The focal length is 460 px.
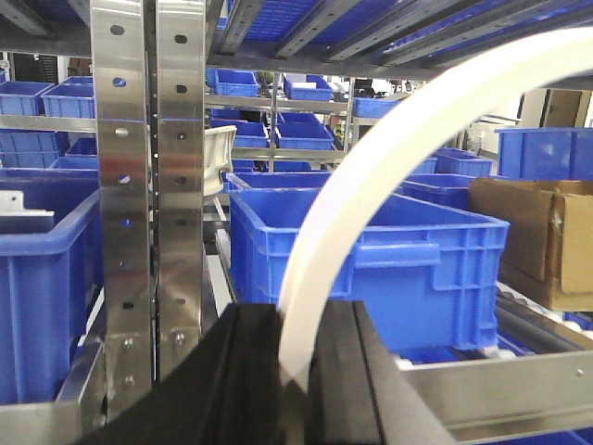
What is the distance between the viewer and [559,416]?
1.914ft

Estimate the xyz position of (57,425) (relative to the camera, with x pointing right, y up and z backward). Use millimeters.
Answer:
(-211, -208, -432)

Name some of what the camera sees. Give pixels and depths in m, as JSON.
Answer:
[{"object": "PVC pipe", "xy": [389, 149], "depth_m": 0.089}]

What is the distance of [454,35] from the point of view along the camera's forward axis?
35.68 inches

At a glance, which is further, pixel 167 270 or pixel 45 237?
pixel 167 270

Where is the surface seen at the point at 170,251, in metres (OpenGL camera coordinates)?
(-0.132, -0.056, -0.529)

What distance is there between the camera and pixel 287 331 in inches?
3.83

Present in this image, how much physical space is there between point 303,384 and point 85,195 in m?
0.81

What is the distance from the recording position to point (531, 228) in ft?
2.28

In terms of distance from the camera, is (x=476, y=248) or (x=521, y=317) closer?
(x=476, y=248)

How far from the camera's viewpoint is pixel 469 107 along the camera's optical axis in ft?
0.29

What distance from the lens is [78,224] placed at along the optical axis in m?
0.48

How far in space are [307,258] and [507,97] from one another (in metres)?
0.05

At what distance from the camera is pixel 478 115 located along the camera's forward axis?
0.291 feet

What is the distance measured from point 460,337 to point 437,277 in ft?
0.28

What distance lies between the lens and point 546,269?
0.70 m

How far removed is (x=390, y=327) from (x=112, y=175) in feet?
1.27

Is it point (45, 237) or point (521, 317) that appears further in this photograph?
point (521, 317)
